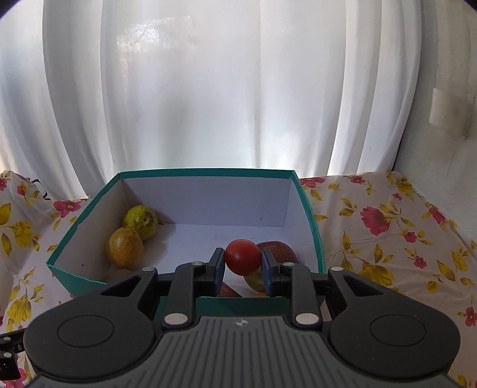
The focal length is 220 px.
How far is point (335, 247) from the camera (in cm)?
33.4
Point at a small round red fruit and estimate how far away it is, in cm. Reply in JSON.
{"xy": [242, 253], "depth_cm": 12.2}
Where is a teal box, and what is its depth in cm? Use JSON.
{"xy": [206, 208], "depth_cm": 36.5}
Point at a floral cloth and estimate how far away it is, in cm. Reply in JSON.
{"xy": [381, 231], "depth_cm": 35.9}
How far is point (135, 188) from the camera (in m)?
0.35
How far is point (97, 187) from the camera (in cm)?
44.6
